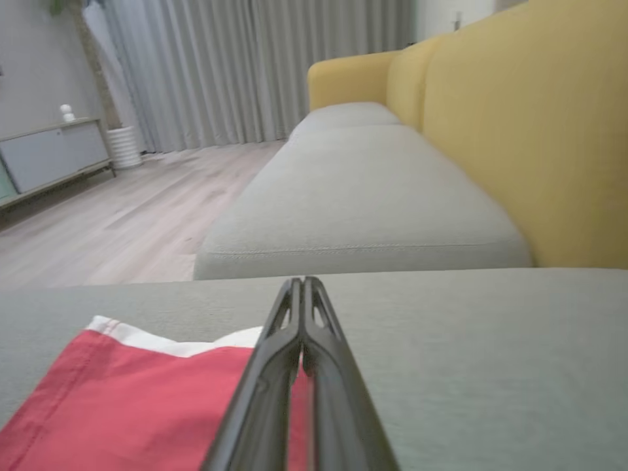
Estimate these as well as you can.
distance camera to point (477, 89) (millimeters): 792
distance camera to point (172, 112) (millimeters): 3510
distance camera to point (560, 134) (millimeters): 474
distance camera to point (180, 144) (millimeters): 3641
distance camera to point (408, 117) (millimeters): 1536
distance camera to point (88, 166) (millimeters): 2427
